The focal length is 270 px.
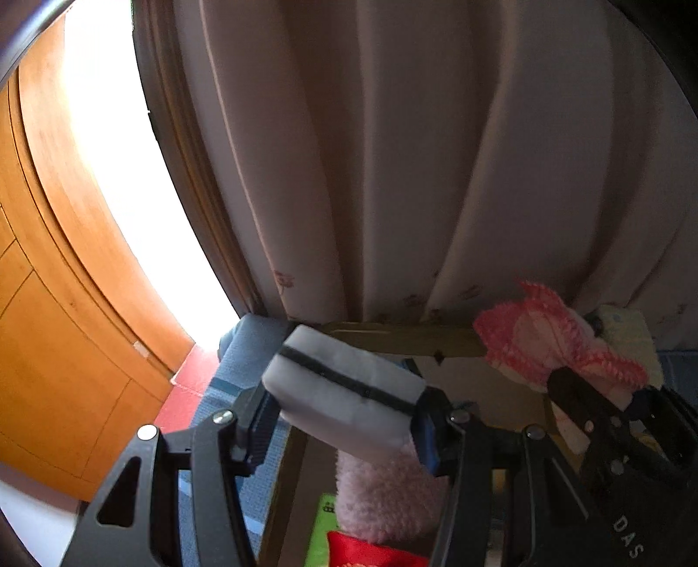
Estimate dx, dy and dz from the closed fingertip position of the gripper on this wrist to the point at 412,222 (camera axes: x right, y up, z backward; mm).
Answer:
(37, 75, -3)

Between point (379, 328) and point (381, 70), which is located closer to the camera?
point (381, 70)

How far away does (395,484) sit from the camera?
0.10 m

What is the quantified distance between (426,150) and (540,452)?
120 mm

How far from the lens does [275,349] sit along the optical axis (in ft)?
0.78

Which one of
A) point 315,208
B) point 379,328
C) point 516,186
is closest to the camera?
point 516,186

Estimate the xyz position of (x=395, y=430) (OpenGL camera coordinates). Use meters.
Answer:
(0.017, -0.043, -0.079)

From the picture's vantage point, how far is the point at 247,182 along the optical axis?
0.415 ft

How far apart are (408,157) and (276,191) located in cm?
7.2

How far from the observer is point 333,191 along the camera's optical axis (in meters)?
0.14

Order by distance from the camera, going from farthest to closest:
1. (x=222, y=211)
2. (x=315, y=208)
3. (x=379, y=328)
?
(x=222, y=211) → (x=379, y=328) → (x=315, y=208)

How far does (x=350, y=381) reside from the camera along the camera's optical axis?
8.7 centimetres

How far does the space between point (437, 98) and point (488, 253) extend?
94 millimetres

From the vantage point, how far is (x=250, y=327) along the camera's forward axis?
0.26m

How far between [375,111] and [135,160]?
68.6 centimetres

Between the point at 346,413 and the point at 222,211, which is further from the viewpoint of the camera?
the point at 222,211

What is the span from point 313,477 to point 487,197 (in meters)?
0.20

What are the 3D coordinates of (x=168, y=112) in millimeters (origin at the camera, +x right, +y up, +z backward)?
(-152, 162, -152)

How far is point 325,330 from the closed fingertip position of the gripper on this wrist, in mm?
66

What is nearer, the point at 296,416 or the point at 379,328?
the point at 296,416

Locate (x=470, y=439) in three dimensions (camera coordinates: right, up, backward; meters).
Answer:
(0.037, -0.041, -0.063)

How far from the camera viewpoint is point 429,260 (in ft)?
0.51

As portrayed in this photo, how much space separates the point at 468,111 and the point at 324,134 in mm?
69

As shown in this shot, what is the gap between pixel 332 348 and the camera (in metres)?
0.10

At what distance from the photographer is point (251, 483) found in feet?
0.50

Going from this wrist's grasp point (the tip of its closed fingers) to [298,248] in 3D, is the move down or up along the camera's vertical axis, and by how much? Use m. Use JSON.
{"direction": "up", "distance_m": 0.067}

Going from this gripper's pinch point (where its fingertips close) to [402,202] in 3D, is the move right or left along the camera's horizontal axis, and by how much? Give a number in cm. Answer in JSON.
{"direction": "right", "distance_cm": 3.0}
